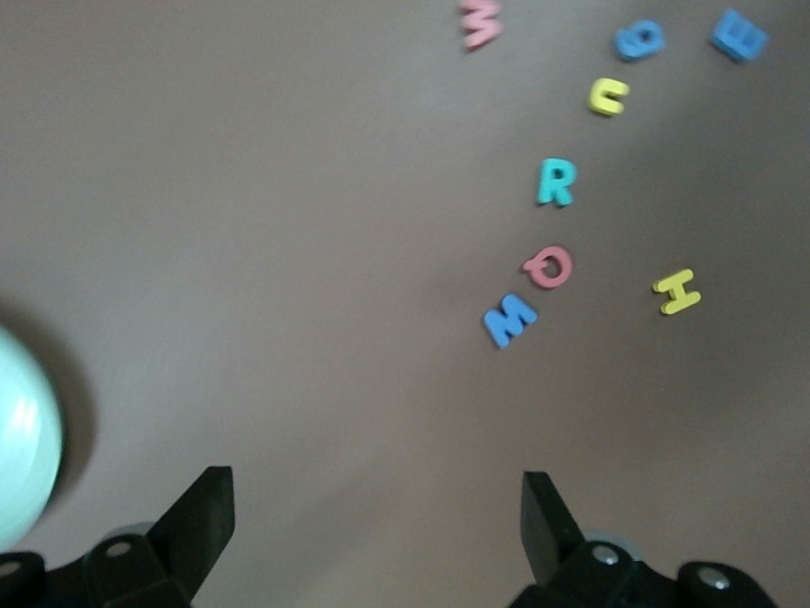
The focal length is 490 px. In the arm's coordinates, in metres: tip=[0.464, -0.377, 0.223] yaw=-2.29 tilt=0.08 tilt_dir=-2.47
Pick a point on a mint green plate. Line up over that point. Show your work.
Mint green plate: pixel (29, 408)
Spot straight below the gripper: (374, 357)
Offset right in the picture ≈ -0.263 m
Offset up in the picture ≈ -0.028 m
Picture right, in the arm's axes = (cos(yaw), sin(yaw)) = (cos(-2.29), sin(-2.29)) = (-0.659, -0.752)
Picture up, in the arm's axes = (-sin(yaw), cos(yaw)) = (0.752, -0.659)
Move = offset right × picture right + offset up × picture up = -0.263 × (-0.659, -0.752) + (-0.028) × (0.752, -0.659) = (0.152, 0.216) m
New position = tip + move = (0.464, -0.377) + (0.152, 0.216) = (0.616, -0.161) m
Length of the move = √(0.152² + 0.216²) = 0.264 m
Lined up before moving (within 0.02 m)? 0.264 ≥ 0.02, so no
